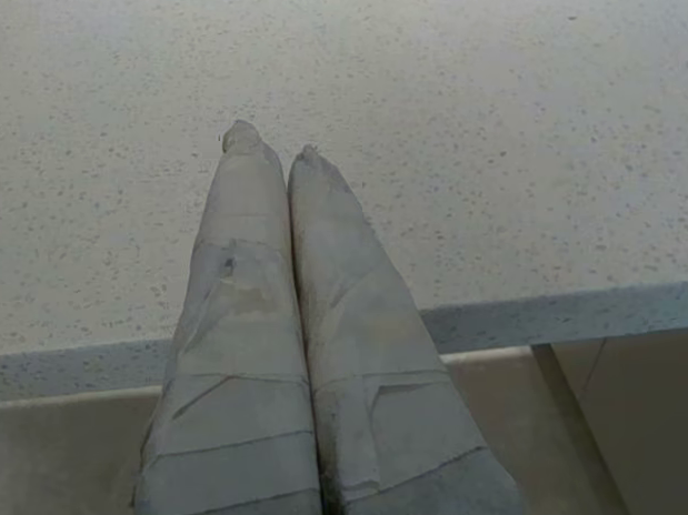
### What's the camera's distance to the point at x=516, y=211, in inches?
Around 16in.

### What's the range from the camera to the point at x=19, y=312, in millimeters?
Approximately 339mm.

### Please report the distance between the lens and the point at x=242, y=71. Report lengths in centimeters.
47cm or so.

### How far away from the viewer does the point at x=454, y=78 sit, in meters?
Depth: 0.47m.

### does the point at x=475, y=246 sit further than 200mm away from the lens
yes

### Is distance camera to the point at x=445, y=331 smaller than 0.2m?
no

